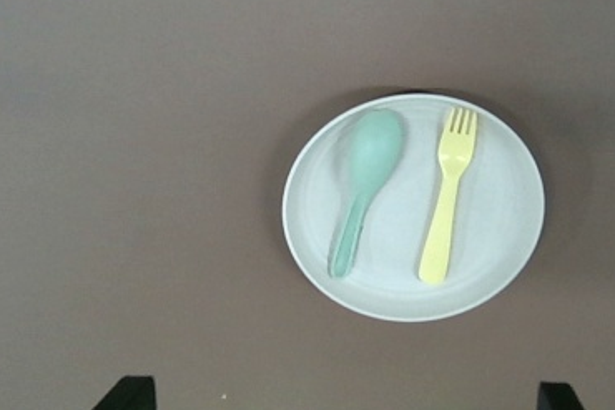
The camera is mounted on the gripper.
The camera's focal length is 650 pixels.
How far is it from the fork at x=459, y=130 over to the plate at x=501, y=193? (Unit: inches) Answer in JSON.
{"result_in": 3}
